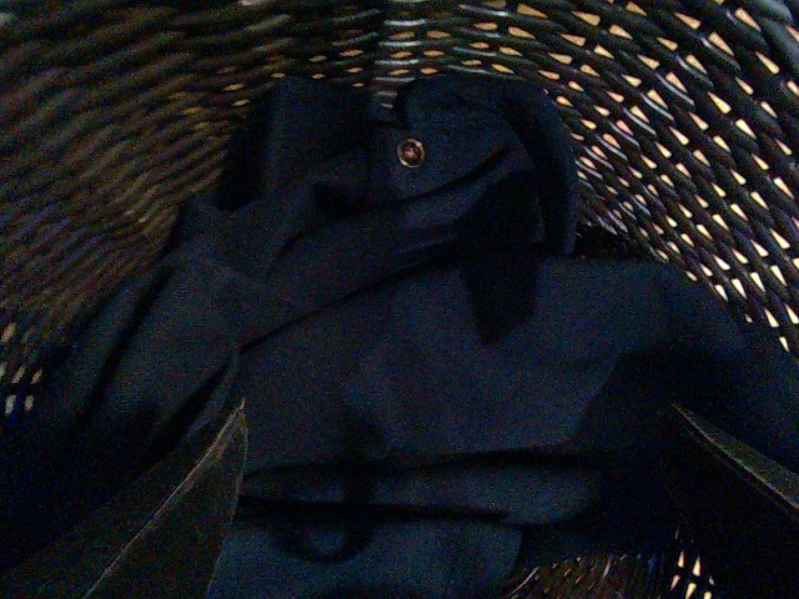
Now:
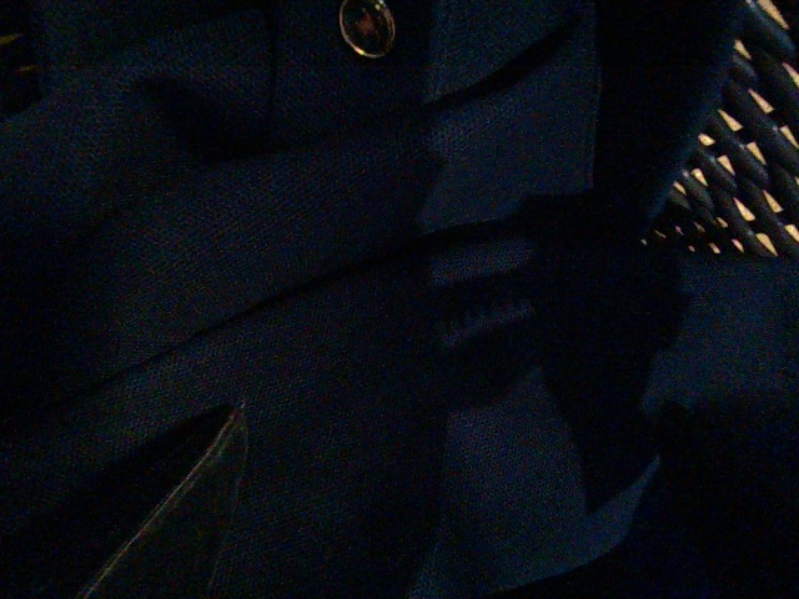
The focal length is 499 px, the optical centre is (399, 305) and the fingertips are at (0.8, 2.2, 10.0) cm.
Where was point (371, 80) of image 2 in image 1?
[412, 177]
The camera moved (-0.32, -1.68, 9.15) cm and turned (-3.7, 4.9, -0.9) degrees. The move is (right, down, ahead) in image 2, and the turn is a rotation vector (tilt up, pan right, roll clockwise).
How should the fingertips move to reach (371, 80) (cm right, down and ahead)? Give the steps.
Match in image 1: (412, 177)
Lens distortion: small
Without the rotation = (412, 177) rotated by (3.7, -4.9, 0.9) degrees = (371, 142)
Shift in y = 142 - 80 = 62 px
Pixels from centre = 142 - 305 = -163 px
Depth = (focal length × move down - pixels from centre × move ahead) / shift = (499 × (-1.68) - (-163) × 9.15) / 62 = (-838.32 - (-1491.45)) / 62 = 653.13 / 62 = 10.5 cm
Right of the camera = (x - centre x) × depth / focal length = (371 - 399) × 10.5 / 499 = -0.6 cm
Down from the camera = (y - centre y) × depth / focal length = (80 - 305) × 10.5 / 499 = -4.7 cm
Offset = (right, down, depth) - fingertips = (-0.6, -4.7, 10.5) - (0.8, 2.2, 10.0) = (-1.4, -6.9, 0.5) cm
Between the fingers? no
